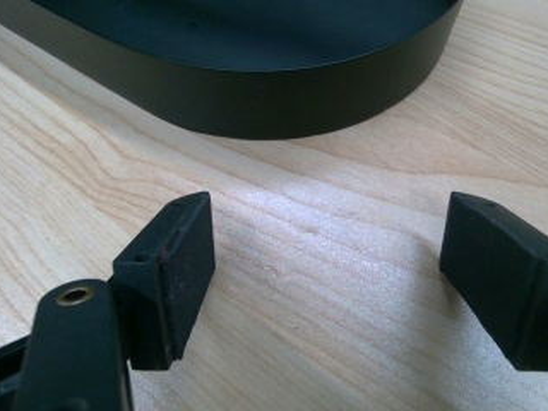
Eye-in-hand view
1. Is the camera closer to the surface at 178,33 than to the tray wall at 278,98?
no
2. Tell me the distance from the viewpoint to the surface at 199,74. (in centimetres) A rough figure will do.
10 cm.
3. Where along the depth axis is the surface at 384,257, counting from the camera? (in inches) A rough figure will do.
I'd estimate 4 in.
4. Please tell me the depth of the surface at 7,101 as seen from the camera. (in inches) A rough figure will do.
About 6 in.
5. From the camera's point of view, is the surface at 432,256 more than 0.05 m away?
yes
